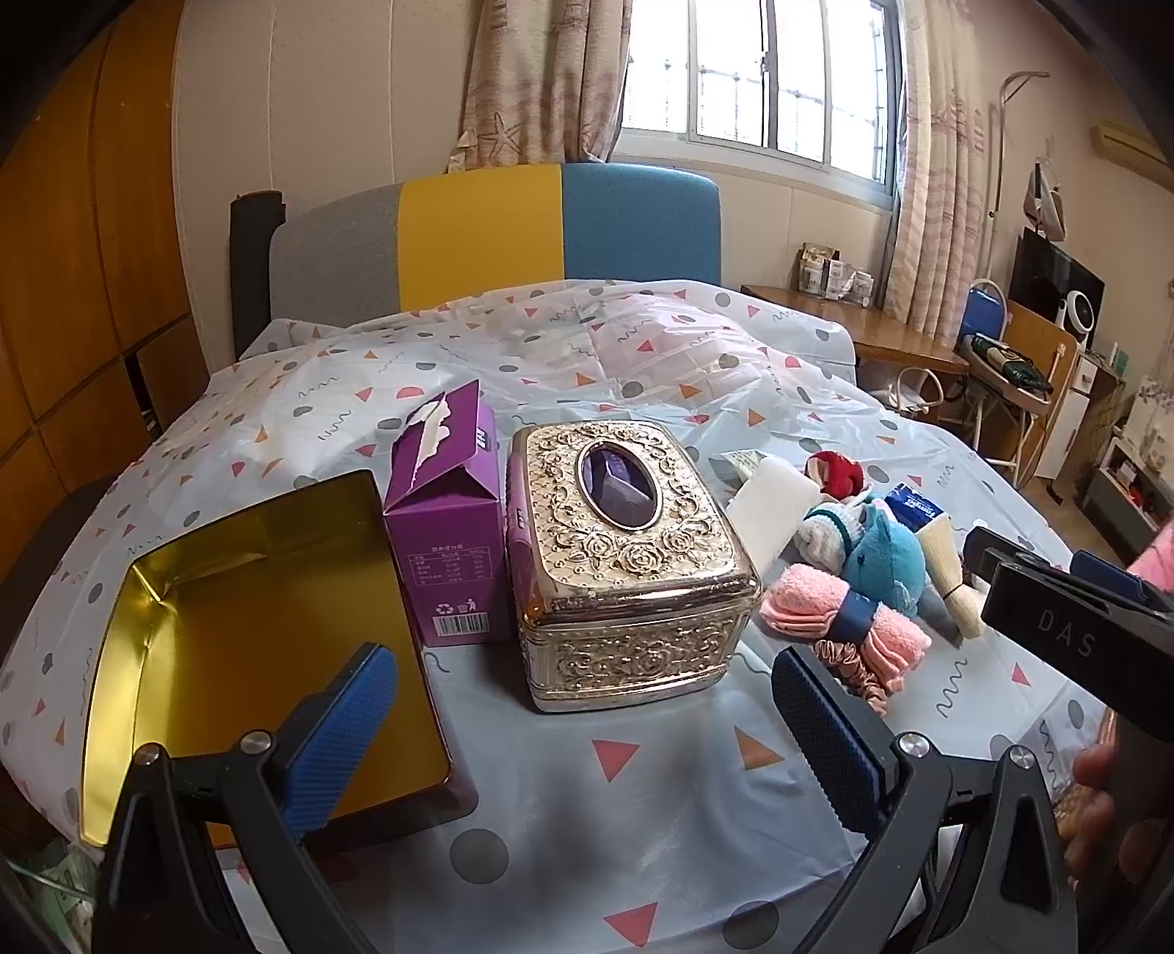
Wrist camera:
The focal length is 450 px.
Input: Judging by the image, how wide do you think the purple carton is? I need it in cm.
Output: Somewhere near 6.2 centimeters.
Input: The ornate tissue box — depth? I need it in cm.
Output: The camera is 21.0 centimeters from the ornate tissue box.
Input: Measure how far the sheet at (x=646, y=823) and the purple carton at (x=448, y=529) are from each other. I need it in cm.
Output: It's about 19.1 centimeters.
